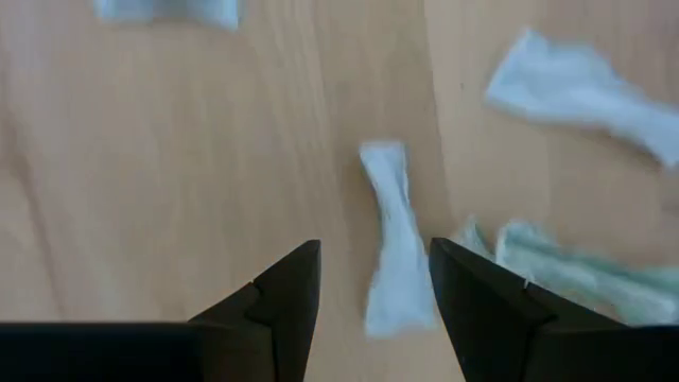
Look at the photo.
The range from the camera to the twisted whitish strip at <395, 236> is 15 cm.
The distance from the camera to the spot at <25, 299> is 16 cm.
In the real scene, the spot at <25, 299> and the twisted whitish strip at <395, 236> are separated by 17 cm, point to point.
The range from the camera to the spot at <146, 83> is 15 cm.
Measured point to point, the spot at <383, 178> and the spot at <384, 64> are 5 cm apart.
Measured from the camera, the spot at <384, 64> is 15 cm away.
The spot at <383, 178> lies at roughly 15 cm from the camera.
